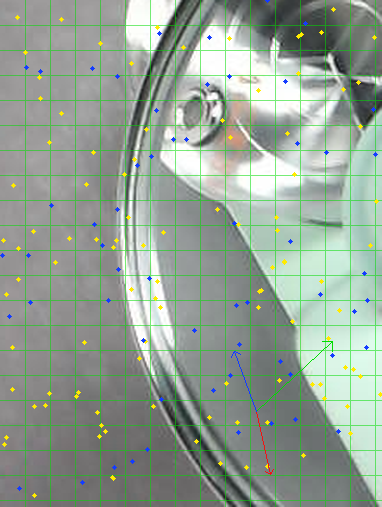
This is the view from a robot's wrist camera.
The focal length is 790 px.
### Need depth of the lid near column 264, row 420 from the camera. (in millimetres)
Around 456 mm.

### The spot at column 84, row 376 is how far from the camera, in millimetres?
Around 521 mm.

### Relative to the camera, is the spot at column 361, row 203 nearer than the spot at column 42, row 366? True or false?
True.

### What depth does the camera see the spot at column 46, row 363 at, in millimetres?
Around 535 mm.

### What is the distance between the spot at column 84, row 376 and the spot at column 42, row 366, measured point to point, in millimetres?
Around 33 mm.

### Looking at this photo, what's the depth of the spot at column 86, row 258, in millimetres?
Around 523 mm.

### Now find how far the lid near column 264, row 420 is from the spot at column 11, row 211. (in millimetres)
Around 229 mm.

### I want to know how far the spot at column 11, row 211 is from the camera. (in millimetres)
Around 554 mm.

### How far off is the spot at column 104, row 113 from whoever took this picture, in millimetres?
Around 523 mm.

